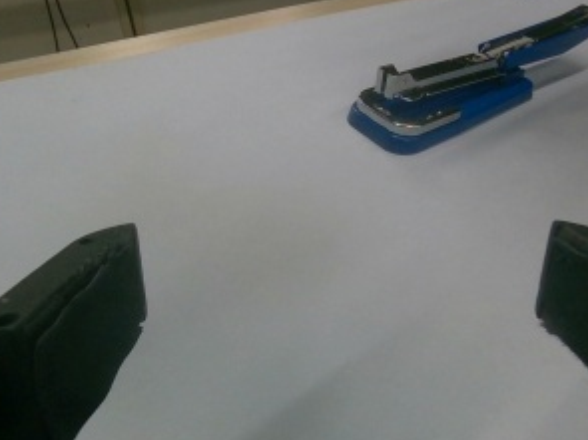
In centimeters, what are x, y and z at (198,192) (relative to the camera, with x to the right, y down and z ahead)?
(-5.0, -1.5, 22.8)

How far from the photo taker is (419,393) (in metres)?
0.150

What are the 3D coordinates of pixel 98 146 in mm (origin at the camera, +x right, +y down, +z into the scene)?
(-117, -44, 258)

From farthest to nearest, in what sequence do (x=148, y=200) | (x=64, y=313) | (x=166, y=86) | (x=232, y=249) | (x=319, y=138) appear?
1. (x=166, y=86)
2. (x=319, y=138)
3. (x=148, y=200)
4. (x=232, y=249)
5. (x=64, y=313)

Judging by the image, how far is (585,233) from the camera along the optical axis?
82 millimetres

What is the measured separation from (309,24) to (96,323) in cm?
39.0

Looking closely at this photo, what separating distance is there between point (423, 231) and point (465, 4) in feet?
1.162

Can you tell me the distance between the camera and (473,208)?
0.716 feet

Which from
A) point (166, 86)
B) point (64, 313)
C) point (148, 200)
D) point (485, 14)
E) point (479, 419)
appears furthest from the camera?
point (485, 14)

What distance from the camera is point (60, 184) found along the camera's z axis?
9.13 inches

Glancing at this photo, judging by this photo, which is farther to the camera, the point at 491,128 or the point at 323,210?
the point at 491,128

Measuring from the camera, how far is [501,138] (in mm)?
264

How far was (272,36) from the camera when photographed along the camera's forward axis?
0.381m

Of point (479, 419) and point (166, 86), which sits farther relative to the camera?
point (166, 86)

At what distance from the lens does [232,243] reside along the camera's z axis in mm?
201

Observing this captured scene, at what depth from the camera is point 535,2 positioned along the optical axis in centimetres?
44.9

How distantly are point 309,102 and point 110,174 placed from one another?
139 mm

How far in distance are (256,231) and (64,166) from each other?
123 mm

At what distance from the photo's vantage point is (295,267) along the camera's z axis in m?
0.190

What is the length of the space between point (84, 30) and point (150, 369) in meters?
1.387

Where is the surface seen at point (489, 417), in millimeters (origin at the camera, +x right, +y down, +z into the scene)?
(65, 66, 144)

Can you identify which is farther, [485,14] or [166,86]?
[485,14]

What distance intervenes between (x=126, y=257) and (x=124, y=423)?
8.8 cm
